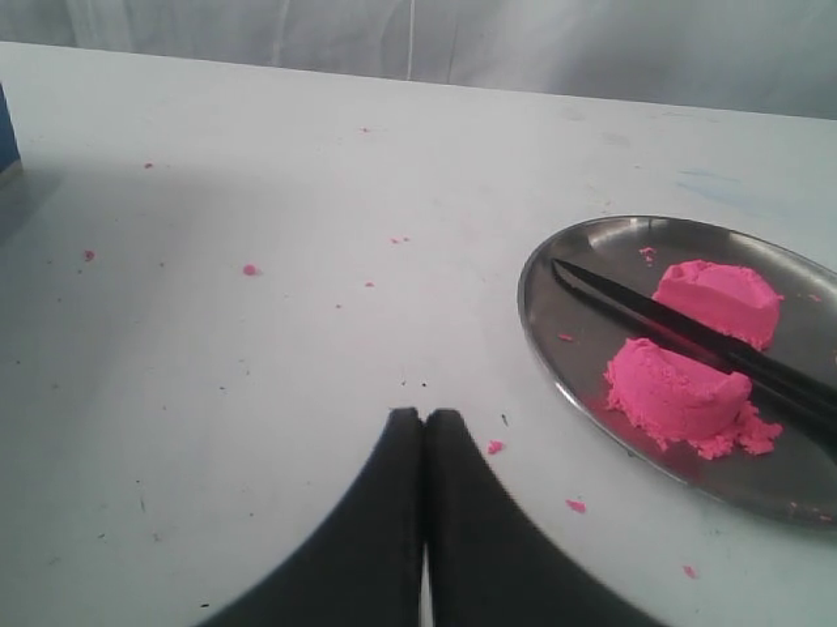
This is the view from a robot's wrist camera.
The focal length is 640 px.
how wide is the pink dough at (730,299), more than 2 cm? yes
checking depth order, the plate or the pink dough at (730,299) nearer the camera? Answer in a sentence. The plate is nearer the lens.
